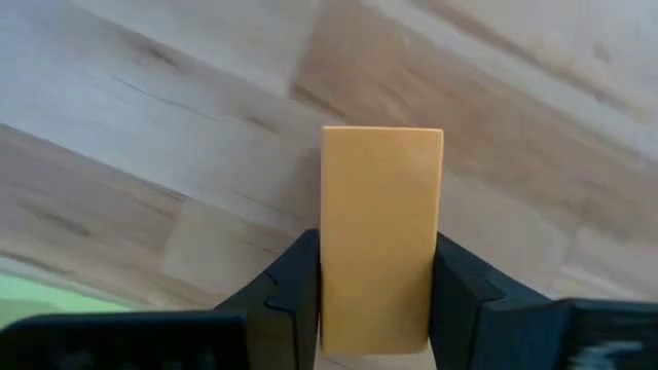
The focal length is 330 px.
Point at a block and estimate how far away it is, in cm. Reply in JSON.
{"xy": [380, 159], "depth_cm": 7.9}
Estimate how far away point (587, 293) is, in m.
0.131
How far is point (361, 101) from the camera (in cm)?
11.5
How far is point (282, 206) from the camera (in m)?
0.118
